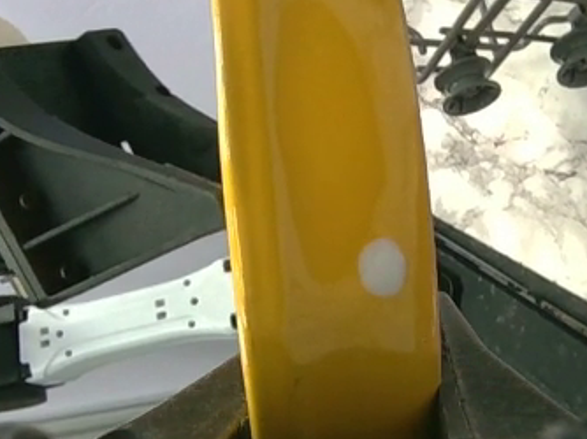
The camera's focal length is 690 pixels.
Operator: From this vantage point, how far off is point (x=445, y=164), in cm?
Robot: Depth: 53.6 cm.
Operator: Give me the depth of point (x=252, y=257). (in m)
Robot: About 0.082 m from the camera.
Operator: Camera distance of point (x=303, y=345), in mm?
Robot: It's 84 mm away.
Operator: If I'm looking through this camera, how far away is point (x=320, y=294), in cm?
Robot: About 8.4 cm from the camera.
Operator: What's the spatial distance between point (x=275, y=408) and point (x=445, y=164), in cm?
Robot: Around 47.4 cm, point to point.
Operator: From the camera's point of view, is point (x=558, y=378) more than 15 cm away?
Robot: No.
